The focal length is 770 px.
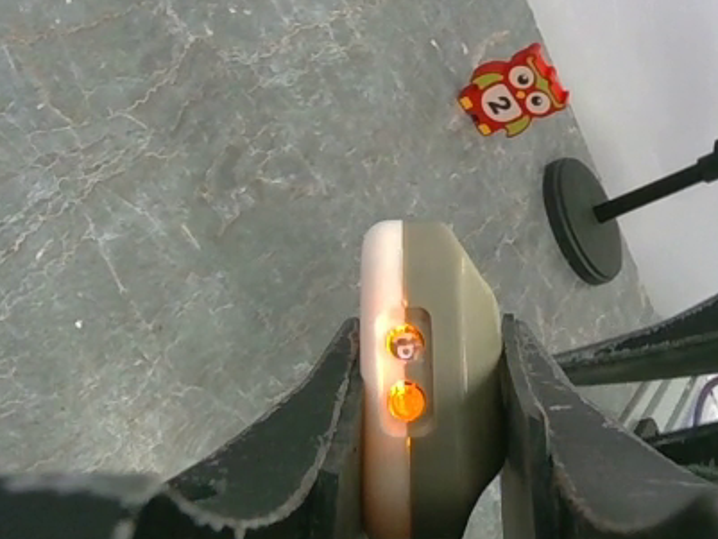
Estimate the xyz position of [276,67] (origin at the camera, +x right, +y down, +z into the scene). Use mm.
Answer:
(-42, -107, 410)

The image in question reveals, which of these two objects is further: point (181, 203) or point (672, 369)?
point (181, 203)

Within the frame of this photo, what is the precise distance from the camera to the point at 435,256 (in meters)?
0.114

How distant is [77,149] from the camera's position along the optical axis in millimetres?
304

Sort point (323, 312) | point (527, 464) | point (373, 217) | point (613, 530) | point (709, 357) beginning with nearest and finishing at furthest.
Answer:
point (613, 530) → point (527, 464) → point (709, 357) → point (323, 312) → point (373, 217)

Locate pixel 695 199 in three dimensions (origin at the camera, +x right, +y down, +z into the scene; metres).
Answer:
(0.348, -0.072, 0.759)

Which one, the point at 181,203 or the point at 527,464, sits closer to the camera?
the point at 527,464

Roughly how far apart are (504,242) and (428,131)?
0.324 ft

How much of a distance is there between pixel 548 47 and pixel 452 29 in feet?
0.851

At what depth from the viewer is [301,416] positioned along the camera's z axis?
0.328ft

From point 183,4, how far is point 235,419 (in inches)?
7.67

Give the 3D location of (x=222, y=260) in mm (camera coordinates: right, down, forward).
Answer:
(-57, -4, 342)

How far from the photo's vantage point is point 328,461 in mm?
86

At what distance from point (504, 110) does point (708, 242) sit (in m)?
0.344

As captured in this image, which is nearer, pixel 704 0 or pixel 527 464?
pixel 527 464

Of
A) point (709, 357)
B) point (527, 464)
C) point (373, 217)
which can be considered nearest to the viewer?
point (527, 464)

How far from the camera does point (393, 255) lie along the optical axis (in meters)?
0.114

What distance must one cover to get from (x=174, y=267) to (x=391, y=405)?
226 millimetres

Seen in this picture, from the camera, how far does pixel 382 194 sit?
447 mm

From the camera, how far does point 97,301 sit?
11.45 inches

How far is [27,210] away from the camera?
282 mm

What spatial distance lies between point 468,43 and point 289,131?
257mm

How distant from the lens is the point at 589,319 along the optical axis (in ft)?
2.035
